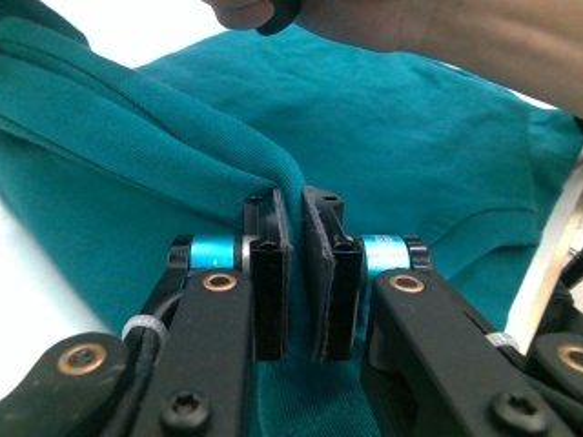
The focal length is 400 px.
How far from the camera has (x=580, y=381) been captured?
57mm

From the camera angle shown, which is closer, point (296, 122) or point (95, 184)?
point (95, 184)

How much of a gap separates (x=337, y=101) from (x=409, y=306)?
19.2 centimetres

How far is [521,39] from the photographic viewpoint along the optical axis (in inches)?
5.98

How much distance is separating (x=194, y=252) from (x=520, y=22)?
0.144m

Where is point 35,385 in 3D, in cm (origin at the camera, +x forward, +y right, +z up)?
(5.0, -3.5, -2.3)

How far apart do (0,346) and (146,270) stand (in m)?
0.054

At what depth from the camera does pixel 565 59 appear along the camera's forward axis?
15.0 cm

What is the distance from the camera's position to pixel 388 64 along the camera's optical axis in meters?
0.280

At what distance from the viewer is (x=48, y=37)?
0.462 feet

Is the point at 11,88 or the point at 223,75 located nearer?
the point at 11,88

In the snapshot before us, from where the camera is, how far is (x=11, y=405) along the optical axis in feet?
0.155

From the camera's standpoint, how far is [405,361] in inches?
2.51

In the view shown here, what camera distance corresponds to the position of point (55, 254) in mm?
145

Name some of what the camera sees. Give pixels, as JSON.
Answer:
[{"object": "cloth", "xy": [143, 137]}]

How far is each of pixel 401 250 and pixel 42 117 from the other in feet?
0.427

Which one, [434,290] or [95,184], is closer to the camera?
[434,290]

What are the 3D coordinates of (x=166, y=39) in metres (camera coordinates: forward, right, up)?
(0.270, -0.088, 0.126)
